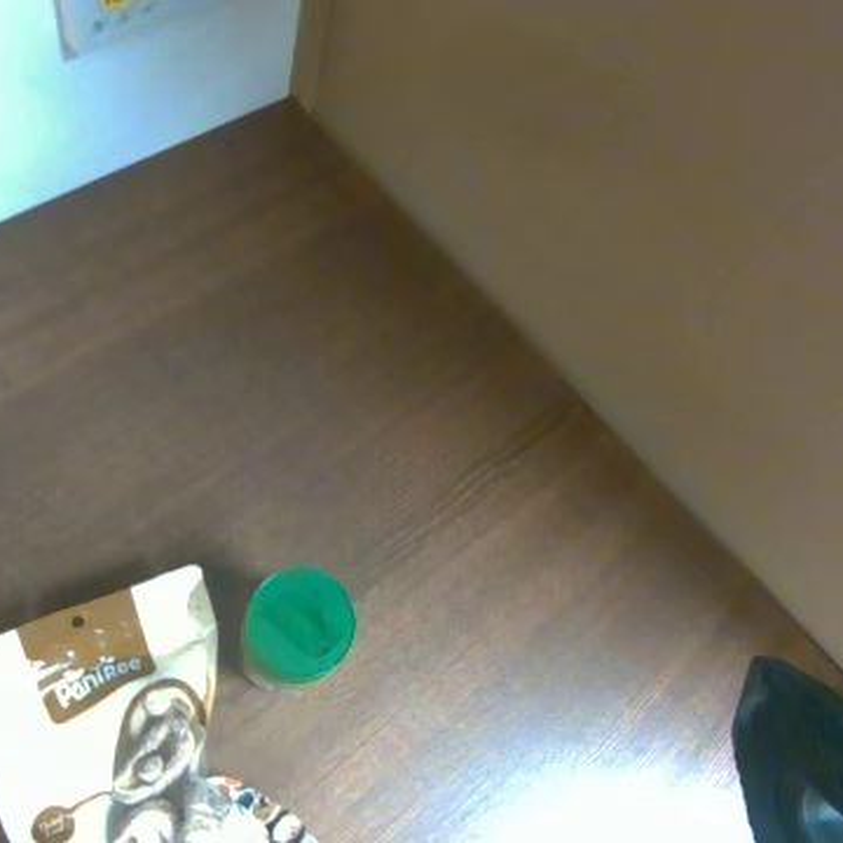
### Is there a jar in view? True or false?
true

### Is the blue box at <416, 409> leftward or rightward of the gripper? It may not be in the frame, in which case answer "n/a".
n/a

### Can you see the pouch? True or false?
true

